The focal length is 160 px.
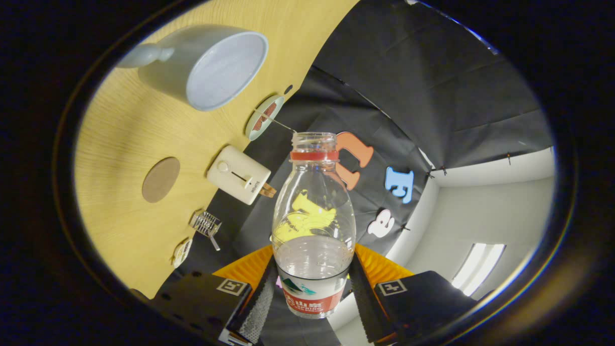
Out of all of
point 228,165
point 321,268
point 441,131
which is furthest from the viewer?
point 441,131

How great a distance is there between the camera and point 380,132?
99.1cm

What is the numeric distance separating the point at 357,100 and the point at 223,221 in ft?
3.61

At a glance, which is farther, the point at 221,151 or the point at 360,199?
the point at 360,199

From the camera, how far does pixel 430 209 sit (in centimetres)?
147.6

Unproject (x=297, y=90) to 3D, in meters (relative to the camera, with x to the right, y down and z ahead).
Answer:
(-0.061, -0.517, 0.798)

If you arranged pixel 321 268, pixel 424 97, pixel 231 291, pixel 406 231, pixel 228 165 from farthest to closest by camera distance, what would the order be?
1. pixel 406 231
2. pixel 424 97
3. pixel 228 165
4. pixel 321 268
5. pixel 231 291

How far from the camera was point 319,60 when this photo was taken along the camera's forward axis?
0.75m

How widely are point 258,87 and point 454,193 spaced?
95.75 inches

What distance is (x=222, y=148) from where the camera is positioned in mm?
415

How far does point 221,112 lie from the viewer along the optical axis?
0.903 ft

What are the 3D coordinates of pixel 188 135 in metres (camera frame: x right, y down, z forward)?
(-0.198, -0.073, 0.215)

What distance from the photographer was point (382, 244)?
111.9 cm

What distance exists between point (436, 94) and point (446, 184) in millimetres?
1670

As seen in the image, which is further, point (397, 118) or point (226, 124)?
point (397, 118)

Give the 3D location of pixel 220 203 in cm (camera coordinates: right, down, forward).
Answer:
(-41.6, 16.1, 69.3)

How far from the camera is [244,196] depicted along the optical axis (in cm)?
39.9

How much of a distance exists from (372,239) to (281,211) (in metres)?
1.21

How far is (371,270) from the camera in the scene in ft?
0.27

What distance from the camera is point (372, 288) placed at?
63 millimetres

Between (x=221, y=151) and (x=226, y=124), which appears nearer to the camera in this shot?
(x=226, y=124)

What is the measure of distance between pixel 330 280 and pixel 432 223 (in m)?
2.21

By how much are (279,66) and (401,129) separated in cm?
105.7
